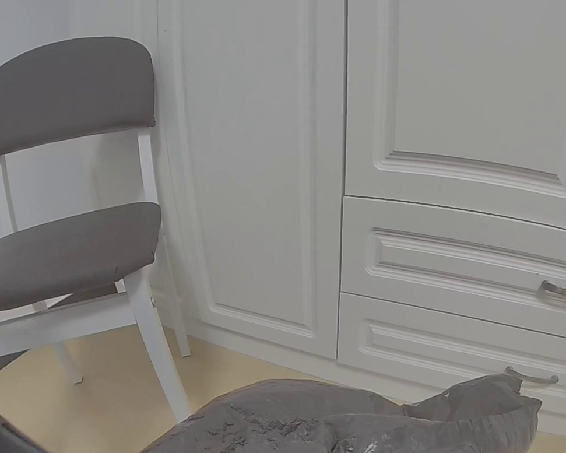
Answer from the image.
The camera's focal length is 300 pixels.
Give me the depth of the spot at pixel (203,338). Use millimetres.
825 millimetres
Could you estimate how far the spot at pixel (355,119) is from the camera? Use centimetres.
46.4 centimetres
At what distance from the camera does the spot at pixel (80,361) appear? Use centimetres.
75.4 centimetres
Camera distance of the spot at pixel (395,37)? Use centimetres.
40.3 centimetres
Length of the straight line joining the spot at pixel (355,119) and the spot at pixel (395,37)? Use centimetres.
13.7 centimetres
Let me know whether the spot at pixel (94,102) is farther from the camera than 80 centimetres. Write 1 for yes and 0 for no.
0
